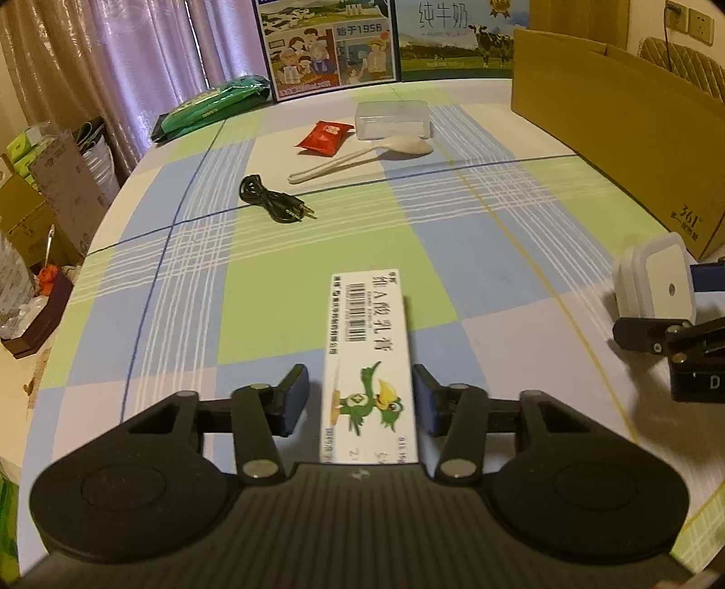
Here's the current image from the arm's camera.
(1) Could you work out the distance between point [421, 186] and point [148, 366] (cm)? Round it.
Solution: Point [148, 366] lies at a distance from point [421, 186] of about 26 centimeters.
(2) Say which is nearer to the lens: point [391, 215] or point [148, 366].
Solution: Out of point [391, 215] and point [148, 366], closest to the camera is point [148, 366].
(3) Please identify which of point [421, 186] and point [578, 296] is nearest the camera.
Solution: Comparing point [421, 186] and point [578, 296], the smaller distance from the camera belongs to point [578, 296].
